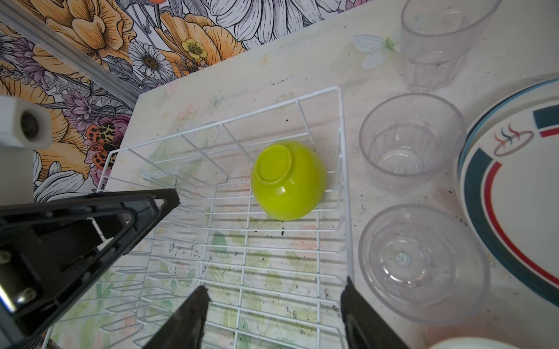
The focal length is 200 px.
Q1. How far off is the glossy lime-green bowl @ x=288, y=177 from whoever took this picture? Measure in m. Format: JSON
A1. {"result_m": 0.238}

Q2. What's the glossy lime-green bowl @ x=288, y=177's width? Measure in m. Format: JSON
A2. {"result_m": 0.098}

